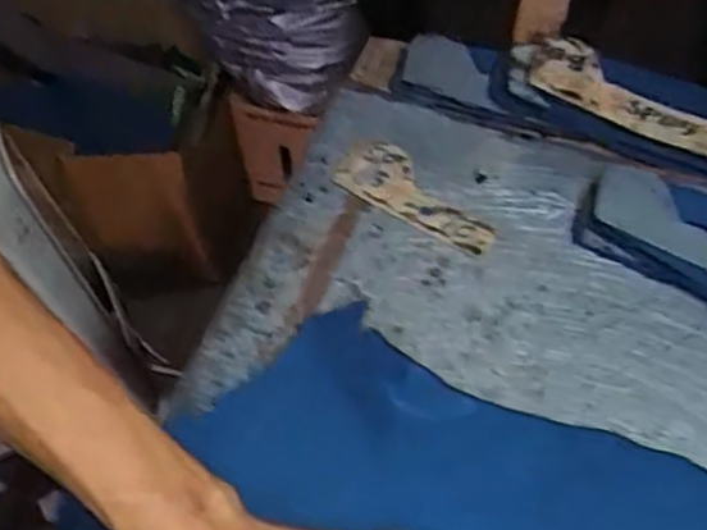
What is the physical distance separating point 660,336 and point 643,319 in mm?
16

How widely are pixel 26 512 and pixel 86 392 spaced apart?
1177 millimetres

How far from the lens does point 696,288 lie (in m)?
0.558

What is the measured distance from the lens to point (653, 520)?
458 millimetres

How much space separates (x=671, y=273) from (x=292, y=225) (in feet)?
0.884

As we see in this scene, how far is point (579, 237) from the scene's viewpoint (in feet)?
1.914

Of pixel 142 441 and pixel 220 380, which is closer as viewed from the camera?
pixel 142 441

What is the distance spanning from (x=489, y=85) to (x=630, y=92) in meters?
0.108

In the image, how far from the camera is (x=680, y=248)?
22.52 inches

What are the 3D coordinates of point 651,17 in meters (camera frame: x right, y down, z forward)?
(0.497, -0.414, 1.364)

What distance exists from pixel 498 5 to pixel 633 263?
0.969m

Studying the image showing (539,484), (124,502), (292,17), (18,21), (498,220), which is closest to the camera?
(124,502)

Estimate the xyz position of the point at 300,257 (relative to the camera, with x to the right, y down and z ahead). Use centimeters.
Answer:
(-3.7, -0.5, 56.9)

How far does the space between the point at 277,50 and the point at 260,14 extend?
8.2 centimetres

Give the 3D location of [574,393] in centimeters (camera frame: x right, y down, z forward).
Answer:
(14.1, 8.2, 51.5)

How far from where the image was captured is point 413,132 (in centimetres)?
64.3

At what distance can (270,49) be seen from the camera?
1494 millimetres

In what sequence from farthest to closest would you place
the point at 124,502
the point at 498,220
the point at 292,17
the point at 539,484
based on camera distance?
the point at 292,17, the point at 498,220, the point at 539,484, the point at 124,502

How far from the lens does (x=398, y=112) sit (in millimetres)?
656

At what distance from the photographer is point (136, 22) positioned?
1770 millimetres

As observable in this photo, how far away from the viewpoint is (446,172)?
0.621 meters

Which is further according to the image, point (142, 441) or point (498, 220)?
point (498, 220)

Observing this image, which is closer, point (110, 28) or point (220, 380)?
point (220, 380)
